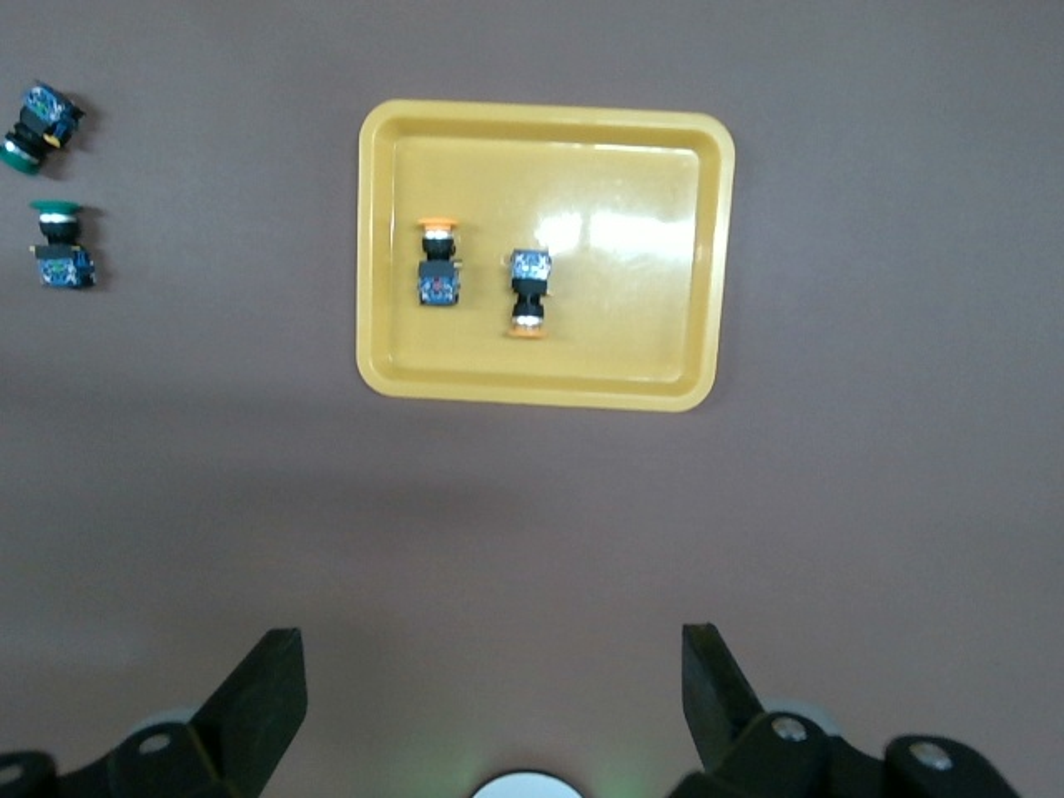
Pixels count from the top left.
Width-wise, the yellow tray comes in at 33.2 cm.
